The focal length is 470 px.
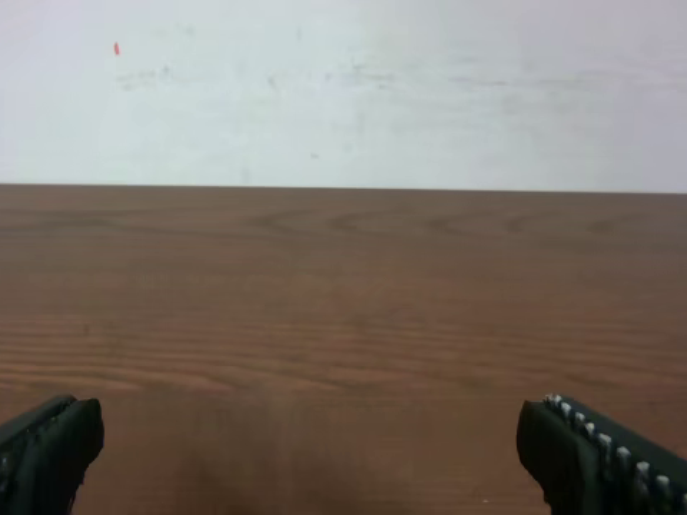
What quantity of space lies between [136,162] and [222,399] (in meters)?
0.39

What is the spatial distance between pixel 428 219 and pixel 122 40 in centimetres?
40.7

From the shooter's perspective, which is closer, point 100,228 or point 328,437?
point 328,437

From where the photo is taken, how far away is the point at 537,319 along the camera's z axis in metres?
0.41

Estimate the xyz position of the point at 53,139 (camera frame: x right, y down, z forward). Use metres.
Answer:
(-0.361, -0.147, 0.553)

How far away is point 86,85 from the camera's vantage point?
1.728 feet

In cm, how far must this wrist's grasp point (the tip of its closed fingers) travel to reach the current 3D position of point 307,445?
20.3

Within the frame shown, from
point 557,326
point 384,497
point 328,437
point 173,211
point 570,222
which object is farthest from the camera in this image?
point 570,222

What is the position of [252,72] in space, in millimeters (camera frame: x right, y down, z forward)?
(-107, -217, 538)

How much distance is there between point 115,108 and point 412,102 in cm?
36.2

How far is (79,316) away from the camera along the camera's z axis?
0.36 meters

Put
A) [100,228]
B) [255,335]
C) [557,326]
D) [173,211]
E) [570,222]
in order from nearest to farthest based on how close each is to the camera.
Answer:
[255,335], [557,326], [100,228], [173,211], [570,222]

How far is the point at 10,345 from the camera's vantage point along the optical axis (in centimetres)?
33.1

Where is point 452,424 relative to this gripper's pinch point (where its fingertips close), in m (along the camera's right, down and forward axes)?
(0.077, 0.074, 0.209)

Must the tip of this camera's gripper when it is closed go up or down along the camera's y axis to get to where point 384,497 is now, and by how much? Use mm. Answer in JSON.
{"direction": "down", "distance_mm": 99}

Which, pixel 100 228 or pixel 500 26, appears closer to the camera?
pixel 100 228

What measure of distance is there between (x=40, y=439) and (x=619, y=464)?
89mm

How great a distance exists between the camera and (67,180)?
1.907 ft

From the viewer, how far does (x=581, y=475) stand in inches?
3.00

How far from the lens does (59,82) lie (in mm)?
522

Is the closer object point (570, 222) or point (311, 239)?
point (311, 239)

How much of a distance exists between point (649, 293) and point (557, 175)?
24.2 centimetres

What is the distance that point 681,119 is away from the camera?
622mm

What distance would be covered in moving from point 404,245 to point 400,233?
2.6 cm

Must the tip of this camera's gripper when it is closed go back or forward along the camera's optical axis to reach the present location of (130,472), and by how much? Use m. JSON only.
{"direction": "forward", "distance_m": 0.160}

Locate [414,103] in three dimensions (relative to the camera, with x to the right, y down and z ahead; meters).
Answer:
(0.086, -0.188, 0.576)

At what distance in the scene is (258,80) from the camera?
0.54 meters
